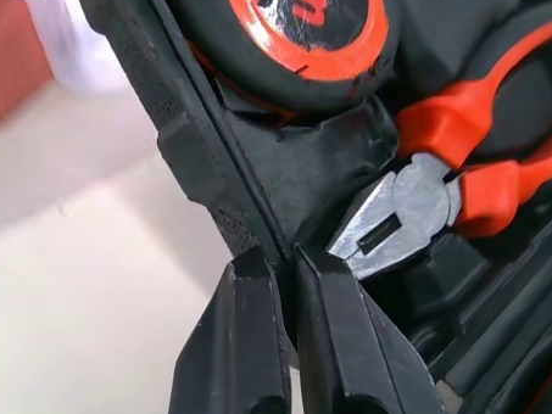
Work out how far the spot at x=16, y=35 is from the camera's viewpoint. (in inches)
Approx. 12 in.
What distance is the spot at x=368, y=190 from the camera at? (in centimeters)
Approx. 10 cm.
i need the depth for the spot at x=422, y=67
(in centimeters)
Approx. 14 cm.
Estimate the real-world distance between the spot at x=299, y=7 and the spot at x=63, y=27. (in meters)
Approx. 0.24 m.
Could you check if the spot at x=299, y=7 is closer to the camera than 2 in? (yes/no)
No.
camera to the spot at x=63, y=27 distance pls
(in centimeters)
Approx. 29 cm.
